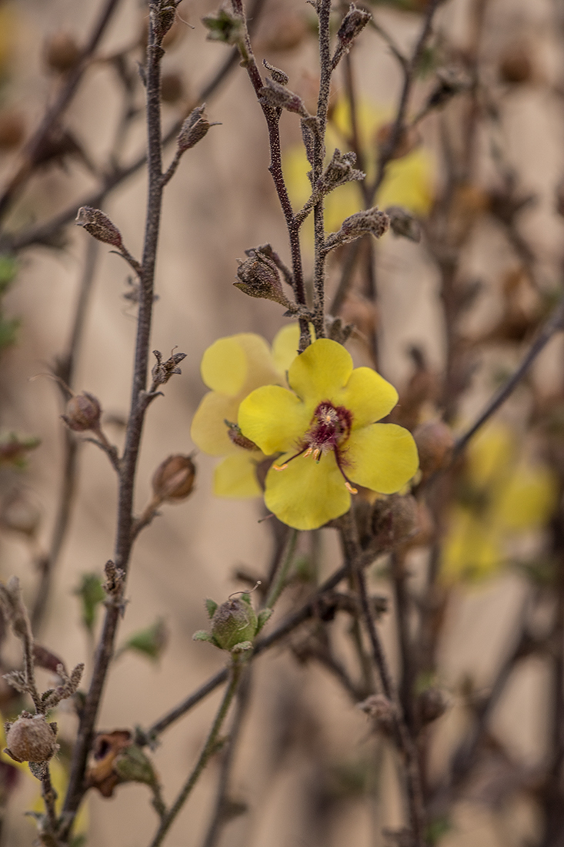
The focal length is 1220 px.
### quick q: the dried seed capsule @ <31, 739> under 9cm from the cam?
No.

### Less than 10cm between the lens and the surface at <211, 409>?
No.

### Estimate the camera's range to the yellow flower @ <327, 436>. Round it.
The distance from the camera to the yellow flower @ <327, 436> is 19cm.

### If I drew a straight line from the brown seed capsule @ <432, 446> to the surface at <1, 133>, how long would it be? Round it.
The actual distance between the brown seed capsule @ <432, 446> and the surface at <1, 133> is close to 15cm.

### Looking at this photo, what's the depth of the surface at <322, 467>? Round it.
The surface at <322, 467> lies at roughly 19cm from the camera.

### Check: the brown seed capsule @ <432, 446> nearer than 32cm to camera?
Yes.

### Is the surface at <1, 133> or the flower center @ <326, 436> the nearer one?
Comparing how far the surface at <1, 133> and the flower center @ <326, 436> are from the camera, the nearer is the flower center @ <326, 436>.

